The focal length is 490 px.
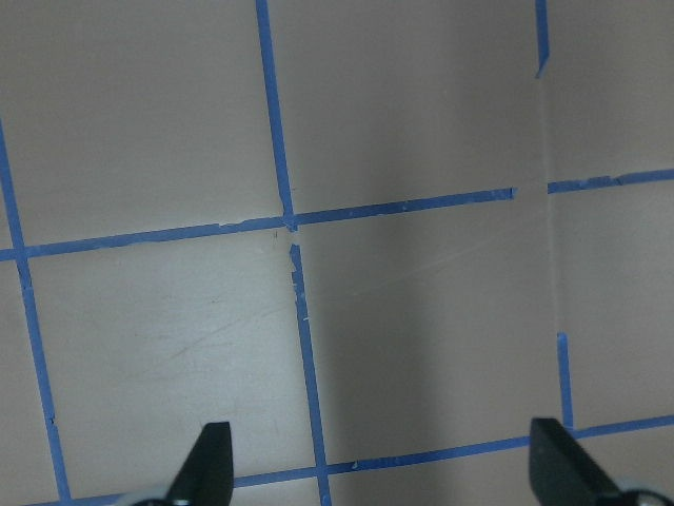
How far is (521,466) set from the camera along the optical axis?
0.473 meters

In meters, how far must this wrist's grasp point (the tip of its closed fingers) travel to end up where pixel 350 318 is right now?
0.290

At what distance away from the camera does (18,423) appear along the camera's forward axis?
44.6 centimetres

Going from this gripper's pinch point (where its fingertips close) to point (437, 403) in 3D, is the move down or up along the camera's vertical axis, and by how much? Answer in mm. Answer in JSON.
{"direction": "down", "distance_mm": 83}

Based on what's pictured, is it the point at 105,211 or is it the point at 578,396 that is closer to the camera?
the point at 105,211

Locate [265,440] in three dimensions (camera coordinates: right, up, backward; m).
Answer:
(-0.069, -0.174, -0.459)

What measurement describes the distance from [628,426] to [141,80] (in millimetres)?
554

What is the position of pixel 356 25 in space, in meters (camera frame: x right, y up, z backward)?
(0.014, 0.199, -0.423)

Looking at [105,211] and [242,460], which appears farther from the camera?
[242,460]

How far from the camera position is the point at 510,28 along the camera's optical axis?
43.0 centimetres

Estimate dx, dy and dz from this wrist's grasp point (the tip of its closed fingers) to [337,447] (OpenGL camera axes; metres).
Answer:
(-0.015, -0.125, -0.302)

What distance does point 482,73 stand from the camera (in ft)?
1.419

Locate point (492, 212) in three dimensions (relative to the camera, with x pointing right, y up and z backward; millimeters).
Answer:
(139, 39, -446)

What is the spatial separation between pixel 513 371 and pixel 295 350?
207 millimetres

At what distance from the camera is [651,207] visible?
452 mm

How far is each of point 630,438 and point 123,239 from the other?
20.25 inches

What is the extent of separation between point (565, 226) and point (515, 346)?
12.1 cm

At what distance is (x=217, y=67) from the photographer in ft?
1.383

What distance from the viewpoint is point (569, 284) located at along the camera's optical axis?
456mm

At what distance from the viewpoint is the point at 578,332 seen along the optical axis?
18.16 inches

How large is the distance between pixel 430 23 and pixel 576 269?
0.259 m

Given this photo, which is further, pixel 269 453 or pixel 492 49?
pixel 269 453

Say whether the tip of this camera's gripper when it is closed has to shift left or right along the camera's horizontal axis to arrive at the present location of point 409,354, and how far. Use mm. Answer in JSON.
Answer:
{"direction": "right", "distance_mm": 52}

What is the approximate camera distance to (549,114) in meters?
0.439

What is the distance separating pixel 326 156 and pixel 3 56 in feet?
0.940
